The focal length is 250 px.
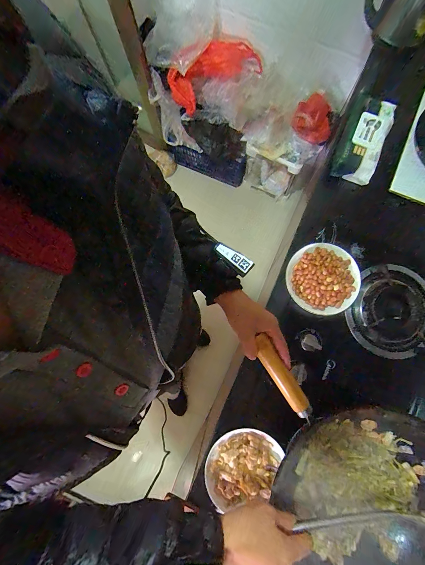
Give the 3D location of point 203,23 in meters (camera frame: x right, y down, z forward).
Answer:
(-0.025, -0.922, 0.956)

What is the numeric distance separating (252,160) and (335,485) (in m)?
1.308

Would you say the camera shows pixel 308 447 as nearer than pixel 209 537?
No

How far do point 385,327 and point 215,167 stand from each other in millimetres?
1193

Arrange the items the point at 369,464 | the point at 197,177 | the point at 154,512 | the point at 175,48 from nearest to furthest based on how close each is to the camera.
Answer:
the point at 154,512 → the point at 369,464 → the point at 175,48 → the point at 197,177

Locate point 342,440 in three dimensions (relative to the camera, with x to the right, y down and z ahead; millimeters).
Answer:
(253, 306, 464)

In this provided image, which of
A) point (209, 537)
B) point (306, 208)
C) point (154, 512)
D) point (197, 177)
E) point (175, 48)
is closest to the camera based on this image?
point (209, 537)

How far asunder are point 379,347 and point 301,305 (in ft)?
0.704

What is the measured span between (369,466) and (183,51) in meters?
1.356

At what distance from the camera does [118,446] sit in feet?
0.818

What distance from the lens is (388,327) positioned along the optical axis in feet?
1.925

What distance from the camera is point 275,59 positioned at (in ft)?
3.336

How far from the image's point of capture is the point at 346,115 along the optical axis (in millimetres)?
1004

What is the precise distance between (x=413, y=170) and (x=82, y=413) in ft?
3.280

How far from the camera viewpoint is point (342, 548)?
42.5cm

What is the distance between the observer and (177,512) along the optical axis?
12.04 inches

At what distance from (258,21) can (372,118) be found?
0.626 meters

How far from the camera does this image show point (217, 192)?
5.620 feet

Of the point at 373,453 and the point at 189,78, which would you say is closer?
the point at 373,453

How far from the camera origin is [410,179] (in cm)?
77.3

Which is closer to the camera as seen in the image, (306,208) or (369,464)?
(369,464)

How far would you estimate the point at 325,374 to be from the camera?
587 mm

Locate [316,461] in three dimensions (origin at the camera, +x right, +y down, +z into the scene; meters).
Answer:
(0.203, 0.348, 0.466)
